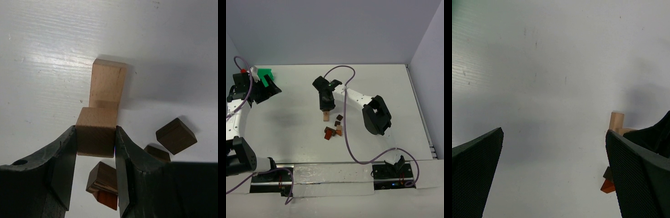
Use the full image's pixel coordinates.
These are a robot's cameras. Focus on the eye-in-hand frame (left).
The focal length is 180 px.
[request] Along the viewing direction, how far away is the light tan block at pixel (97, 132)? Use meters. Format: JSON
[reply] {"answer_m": 0.135}
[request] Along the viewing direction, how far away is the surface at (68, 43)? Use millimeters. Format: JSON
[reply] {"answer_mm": 162}
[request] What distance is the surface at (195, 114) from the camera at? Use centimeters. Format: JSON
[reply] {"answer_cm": 18.7}
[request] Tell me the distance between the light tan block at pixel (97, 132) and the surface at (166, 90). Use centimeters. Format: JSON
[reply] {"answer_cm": 8.6}
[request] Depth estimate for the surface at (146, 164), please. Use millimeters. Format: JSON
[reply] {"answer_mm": 74}
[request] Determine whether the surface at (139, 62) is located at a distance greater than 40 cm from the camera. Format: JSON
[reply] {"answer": false}
